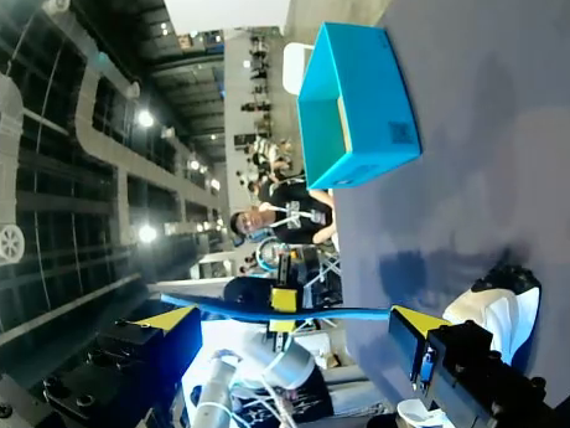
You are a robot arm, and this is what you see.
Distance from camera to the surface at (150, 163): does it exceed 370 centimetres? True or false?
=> true
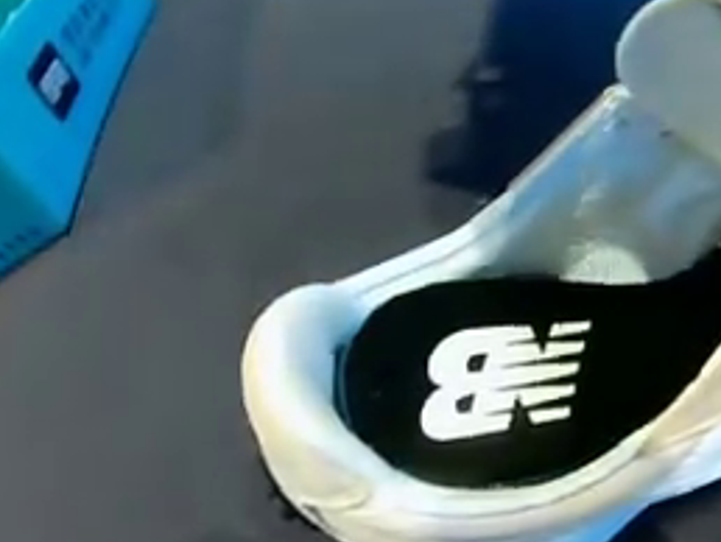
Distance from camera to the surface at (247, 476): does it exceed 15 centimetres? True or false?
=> true
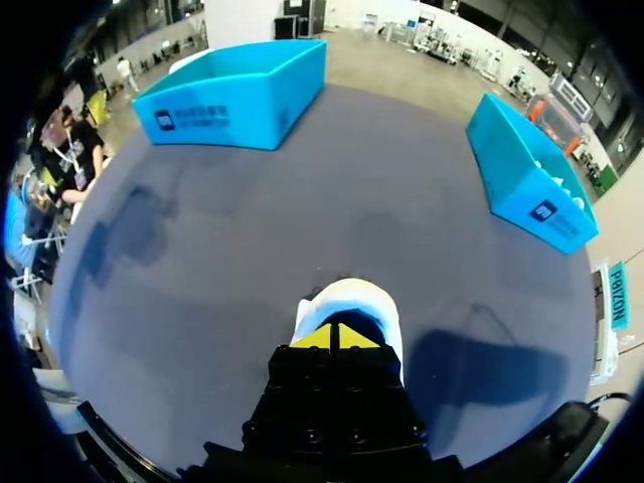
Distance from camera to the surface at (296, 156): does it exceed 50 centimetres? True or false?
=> false
